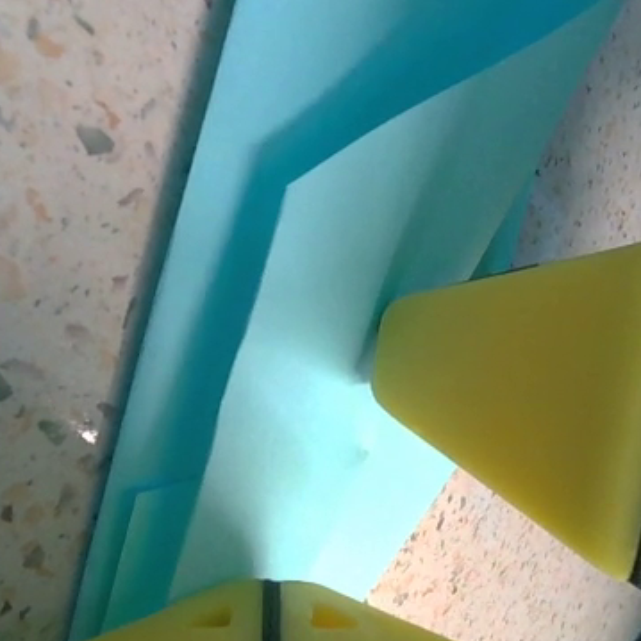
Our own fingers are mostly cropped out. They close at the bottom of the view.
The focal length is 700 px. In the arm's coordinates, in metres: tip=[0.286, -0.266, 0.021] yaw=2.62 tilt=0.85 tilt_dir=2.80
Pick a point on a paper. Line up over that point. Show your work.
Paper: at (399, 70)
Going straight down, the gripper lands at: (223, 585)
Gap right in the image ≈ 0.035 m
Gap up in the image ≈ 0.070 m
Image right, in the arm's axes = (cos(yaw), sin(yaw)) = (cos(2.62), sin(2.62)) = (-0.867, 0.498)
Image up, in the arm's axes = (-sin(yaw), cos(yaw)) = (-0.498, -0.867)
Move = gap right · image right + gap up · image up = 0.035 · (-0.867, 0.498) + 0.070 · (-0.498, -0.867) = (-0.065, -0.043) m
Goal = tip + move = (0.286, -0.266) + (-0.065, -0.043) = (0.221, -0.309) m
Length of the move = √((-0.065)² + (-0.043)²) = 0.078 m
Lined up before the move (within 0.02 m)? 0.078 ≥ 0.02, so no
